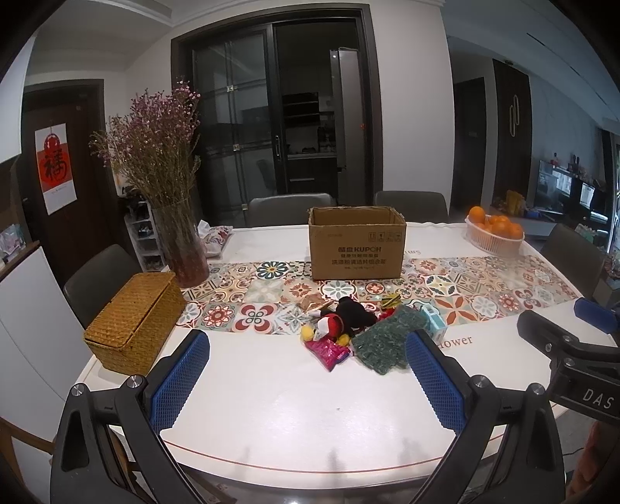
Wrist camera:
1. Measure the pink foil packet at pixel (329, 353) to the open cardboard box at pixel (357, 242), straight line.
272mm
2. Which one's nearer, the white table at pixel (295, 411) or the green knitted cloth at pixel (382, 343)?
The white table
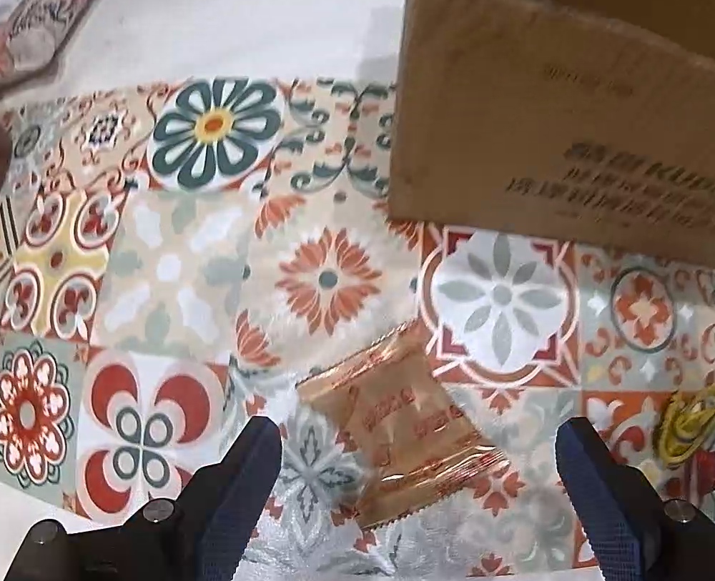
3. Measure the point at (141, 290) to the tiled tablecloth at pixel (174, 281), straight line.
22mm
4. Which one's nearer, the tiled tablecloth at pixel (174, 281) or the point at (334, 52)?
The tiled tablecloth at pixel (174, 281)
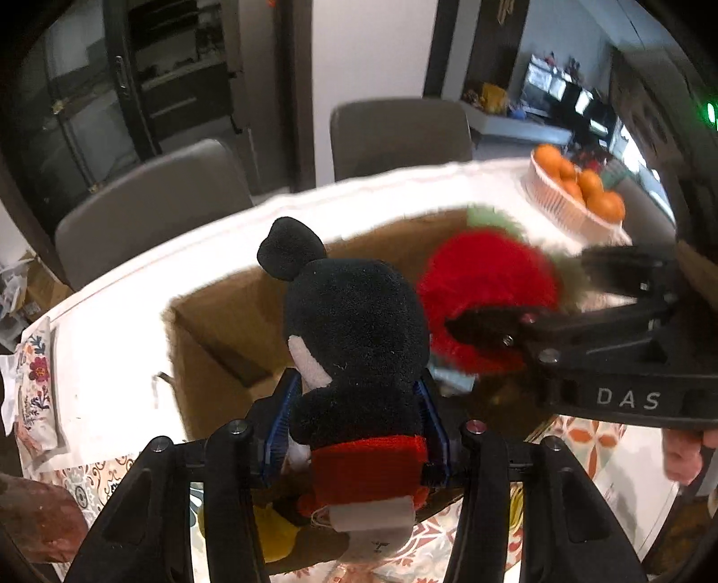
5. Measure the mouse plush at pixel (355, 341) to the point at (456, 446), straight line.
48mm
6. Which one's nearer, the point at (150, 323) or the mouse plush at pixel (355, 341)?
The mouse plush at pixel (355, 341)
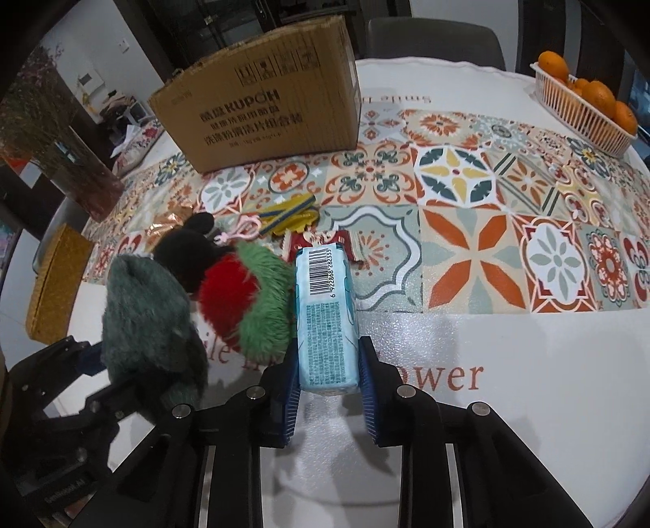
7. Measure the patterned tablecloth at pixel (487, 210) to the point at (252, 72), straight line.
259mm
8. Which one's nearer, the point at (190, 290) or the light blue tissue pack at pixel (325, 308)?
The light blue tissue pack at pixel (325, 308)
